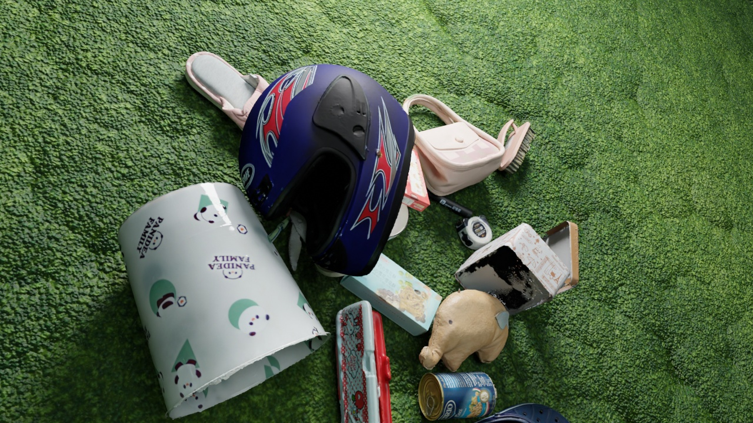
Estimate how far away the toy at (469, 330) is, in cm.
94.4
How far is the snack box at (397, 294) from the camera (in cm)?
95.4
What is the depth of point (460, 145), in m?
1.10
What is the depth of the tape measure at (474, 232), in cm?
110.6
